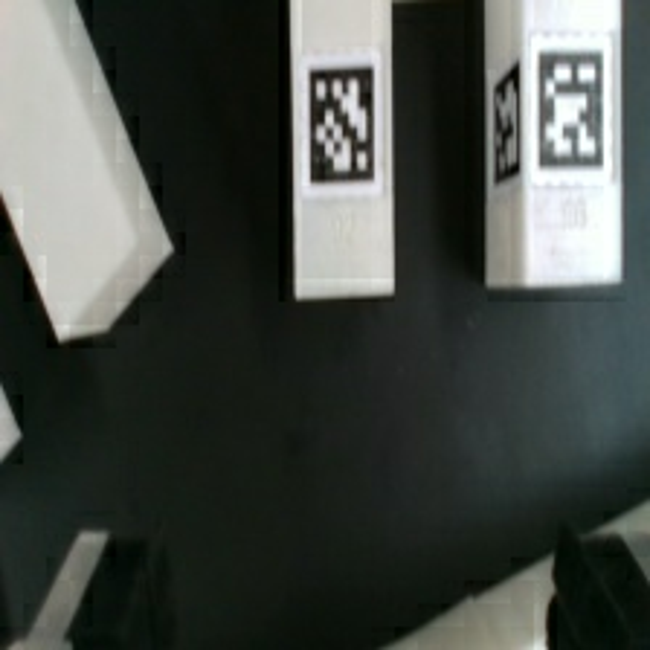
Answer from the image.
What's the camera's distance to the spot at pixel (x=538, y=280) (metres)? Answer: I'd say 0.139 m.
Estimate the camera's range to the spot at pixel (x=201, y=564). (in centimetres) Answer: The camera is 17.1 cm from the spot at pixel (x=201, y=564).
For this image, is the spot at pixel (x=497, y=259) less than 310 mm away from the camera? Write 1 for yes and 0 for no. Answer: 1
